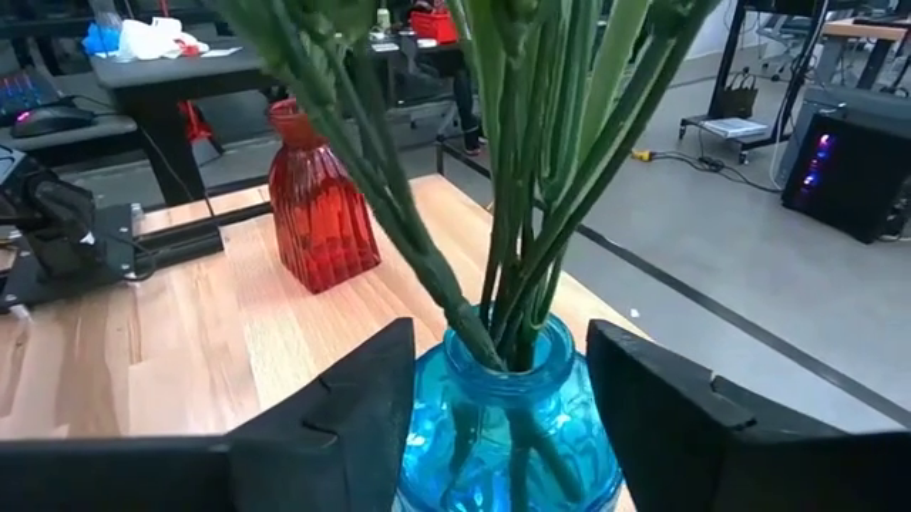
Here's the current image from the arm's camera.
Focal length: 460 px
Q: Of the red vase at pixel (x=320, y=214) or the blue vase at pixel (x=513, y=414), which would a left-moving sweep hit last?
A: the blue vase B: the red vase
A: B
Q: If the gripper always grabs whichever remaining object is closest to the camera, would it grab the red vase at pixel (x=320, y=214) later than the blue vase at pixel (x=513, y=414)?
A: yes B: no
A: A
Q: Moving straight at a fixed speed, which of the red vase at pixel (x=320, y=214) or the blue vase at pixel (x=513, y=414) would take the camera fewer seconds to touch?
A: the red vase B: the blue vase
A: B
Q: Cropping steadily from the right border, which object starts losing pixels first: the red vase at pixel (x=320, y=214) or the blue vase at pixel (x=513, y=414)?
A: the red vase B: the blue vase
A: B
